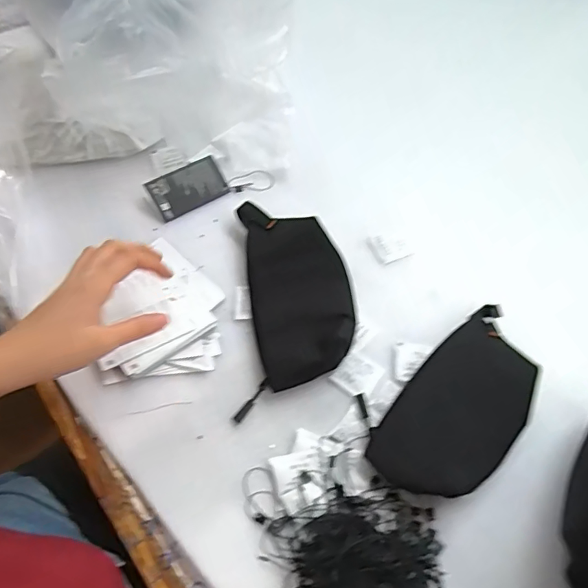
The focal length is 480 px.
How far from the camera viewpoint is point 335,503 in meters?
0.40

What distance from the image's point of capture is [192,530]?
39.4 cm

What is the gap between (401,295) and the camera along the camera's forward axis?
538 millimetres

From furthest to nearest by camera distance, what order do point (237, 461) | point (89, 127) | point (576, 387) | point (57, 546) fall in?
1. point (89, 127)
2. point (576, 387)
3. point (237, 461)
4. point (57, 546)

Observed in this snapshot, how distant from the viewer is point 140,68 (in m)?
0.52

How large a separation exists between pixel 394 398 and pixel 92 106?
1.503ft

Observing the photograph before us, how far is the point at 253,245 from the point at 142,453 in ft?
0.79

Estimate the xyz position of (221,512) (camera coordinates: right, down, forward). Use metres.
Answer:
(-0.059, 0.180, 0.398)

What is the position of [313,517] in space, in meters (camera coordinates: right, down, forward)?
(0.016, 0.182, 0.394)

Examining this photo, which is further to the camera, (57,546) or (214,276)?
(214,276)

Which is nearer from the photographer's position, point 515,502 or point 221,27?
point 515,502

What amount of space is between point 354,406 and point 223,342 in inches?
5.59

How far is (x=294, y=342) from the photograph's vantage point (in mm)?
468

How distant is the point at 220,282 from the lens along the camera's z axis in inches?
20.43

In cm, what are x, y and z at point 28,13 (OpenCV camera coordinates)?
(-43.4, -45.8, 79.1)

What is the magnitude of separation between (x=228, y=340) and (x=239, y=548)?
0.613 feet

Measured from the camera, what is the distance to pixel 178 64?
1.749 ft

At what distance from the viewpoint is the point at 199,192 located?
0.58 metres

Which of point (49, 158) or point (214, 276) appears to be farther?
point (49, 158)

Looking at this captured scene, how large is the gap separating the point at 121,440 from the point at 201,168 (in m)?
0.32

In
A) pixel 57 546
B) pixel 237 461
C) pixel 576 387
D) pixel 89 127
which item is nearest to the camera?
pixel 57 546

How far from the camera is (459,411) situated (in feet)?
1.42

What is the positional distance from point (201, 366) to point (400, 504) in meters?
0.22
